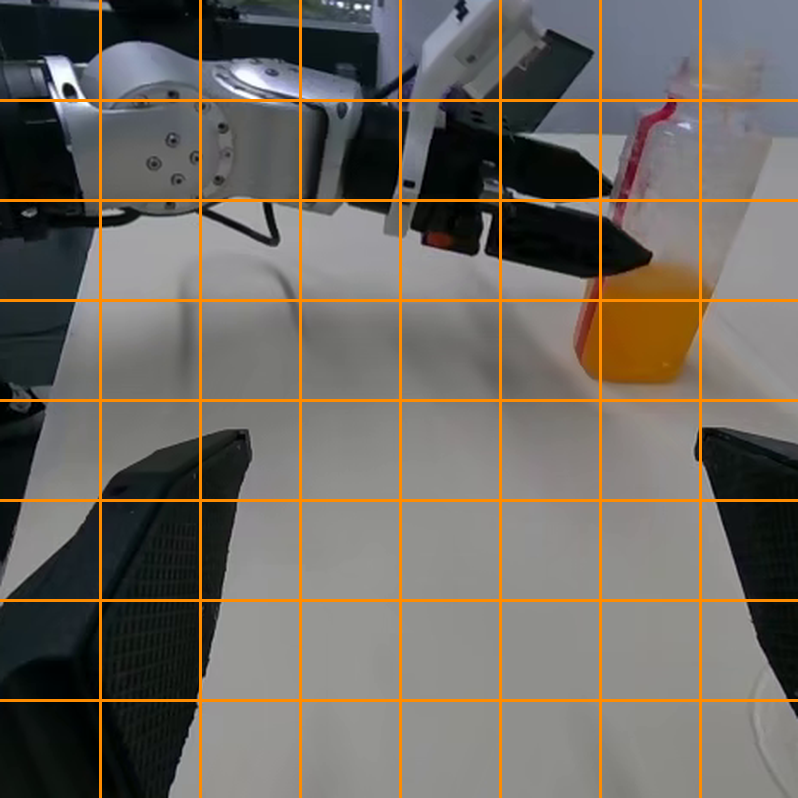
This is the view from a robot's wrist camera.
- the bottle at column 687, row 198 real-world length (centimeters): 15.6
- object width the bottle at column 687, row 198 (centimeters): 6.0
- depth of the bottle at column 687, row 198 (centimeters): 29.2
